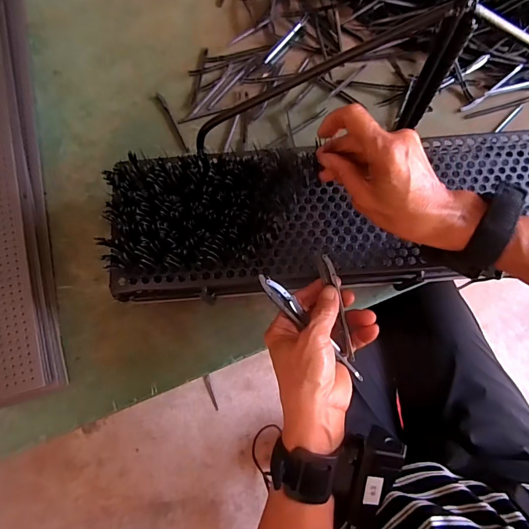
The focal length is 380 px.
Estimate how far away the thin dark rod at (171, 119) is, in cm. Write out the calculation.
Endpoints: (156, 93), (187, 153)
True span ≈ 9.1 cm
Apparent span = √((187 - 156)² + (153 - 93)²) = 68 px
Distance from the camera = focal length · true span / apparent span = 380 · 9.1 / 68 = 50.9 cm
